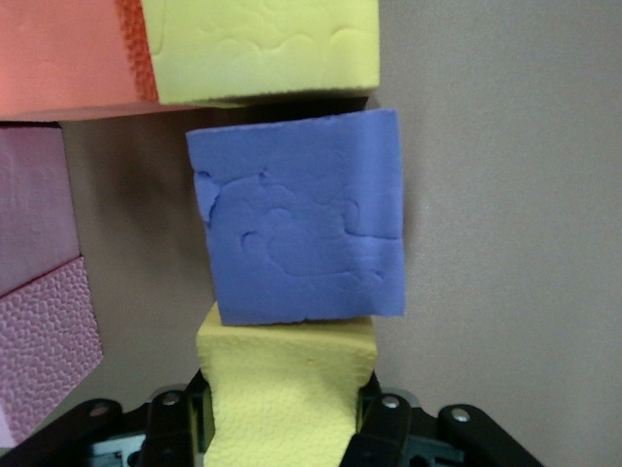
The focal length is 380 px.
### Work out how far the surface at <46, 398> is from the purple cube at <299, 230>. (in meters) Answer in JSON.
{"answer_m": 0.14}

### The surface at <185, 228> or the purple cube at <299, 230>: which one is farther away from the camera? Answer in JSON.
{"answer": "surface at <185, 228>"}

### Depth difference? the surface at <468, 328> vs. the yellow cube at <288, 395>. (in meters) Answer in JSON.
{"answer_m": 0.05}

